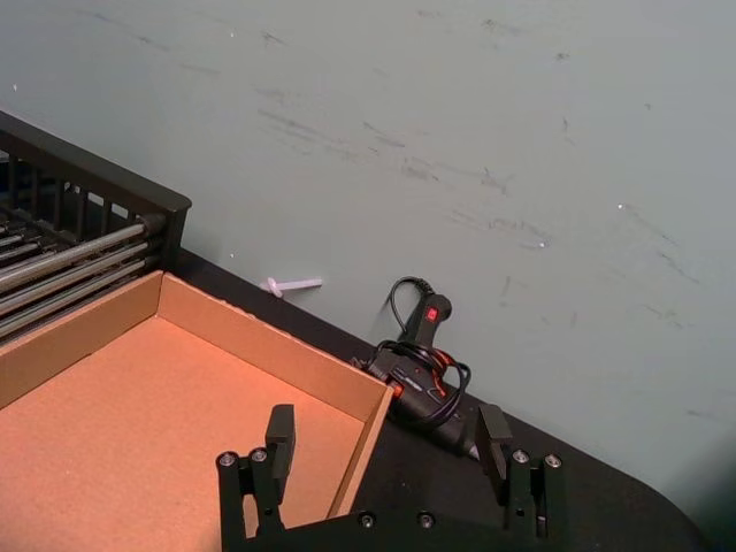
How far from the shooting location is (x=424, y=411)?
0.337m

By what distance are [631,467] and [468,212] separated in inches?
10.86

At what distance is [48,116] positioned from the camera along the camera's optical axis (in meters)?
0.478

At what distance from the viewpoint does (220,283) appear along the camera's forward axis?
1.437ft

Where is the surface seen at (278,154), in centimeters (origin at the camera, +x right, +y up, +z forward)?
(-8.3, 11.6, 41.0)

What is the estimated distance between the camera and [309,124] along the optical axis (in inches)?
15.40

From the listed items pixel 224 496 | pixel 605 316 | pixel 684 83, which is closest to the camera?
pixel 224 496

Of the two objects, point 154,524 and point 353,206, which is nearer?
point 154,524

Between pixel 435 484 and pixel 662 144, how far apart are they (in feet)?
0.944

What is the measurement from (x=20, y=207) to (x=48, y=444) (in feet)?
0.813

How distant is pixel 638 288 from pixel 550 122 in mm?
147

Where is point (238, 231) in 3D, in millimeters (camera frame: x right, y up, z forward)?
(-132, 51, 452)

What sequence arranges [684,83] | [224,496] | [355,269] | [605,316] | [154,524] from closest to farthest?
[224,496] → [154,524] → [684,83] → [605,316] → [355,269]

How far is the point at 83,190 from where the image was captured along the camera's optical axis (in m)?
0.353

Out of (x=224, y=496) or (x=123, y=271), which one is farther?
(x=123, y=271)

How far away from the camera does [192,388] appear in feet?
1.025

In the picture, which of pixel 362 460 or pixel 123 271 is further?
pixel 123 271

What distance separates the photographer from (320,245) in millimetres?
429

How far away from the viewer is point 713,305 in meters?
0.341

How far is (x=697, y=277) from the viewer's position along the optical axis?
338mm

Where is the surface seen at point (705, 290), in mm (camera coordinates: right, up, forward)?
(253, -6, 339)

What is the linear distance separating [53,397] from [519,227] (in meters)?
0.344

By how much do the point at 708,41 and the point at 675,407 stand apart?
0.908 feet
